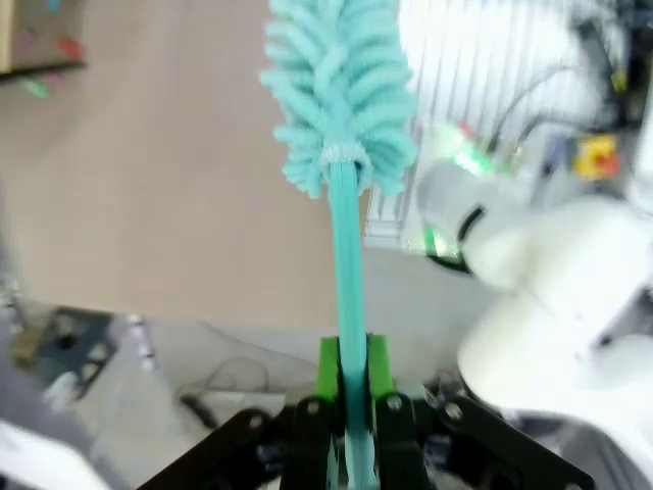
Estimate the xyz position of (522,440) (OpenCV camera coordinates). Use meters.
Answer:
(0.050, 0.050, 0.080)

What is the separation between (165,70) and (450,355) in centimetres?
181.8

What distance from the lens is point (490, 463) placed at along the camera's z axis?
0.264 ft

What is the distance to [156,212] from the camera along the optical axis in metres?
0.472

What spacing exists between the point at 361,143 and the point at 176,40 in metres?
0.381

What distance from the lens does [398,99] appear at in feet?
0.401

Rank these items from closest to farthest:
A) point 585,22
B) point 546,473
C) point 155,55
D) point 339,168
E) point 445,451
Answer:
1. point 546,473
2. point 445,451
3. point 339,168
4. point 155,55
5. point 585,22

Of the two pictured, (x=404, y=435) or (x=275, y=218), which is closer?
(x=404, y=435)

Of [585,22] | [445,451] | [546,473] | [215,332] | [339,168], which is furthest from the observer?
[215,332]

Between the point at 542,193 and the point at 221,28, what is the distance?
620 mm

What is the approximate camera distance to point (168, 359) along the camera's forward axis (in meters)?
1.780

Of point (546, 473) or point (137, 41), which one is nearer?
point (546, 473)

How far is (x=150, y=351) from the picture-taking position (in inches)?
68.51

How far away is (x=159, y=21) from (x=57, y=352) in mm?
1610

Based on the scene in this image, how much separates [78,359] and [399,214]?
5.043 ft

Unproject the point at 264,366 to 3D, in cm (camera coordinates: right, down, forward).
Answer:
(-34.4, 58.8, 181.6)

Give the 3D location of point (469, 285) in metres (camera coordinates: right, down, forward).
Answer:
(0.623, 0.151, 1.599)

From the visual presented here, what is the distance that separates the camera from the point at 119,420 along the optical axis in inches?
81.56

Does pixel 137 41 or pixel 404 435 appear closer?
pixel 404 435

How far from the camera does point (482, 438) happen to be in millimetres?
84

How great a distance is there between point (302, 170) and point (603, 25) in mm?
752

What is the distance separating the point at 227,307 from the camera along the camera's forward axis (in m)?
0.555

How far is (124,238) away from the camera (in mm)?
486
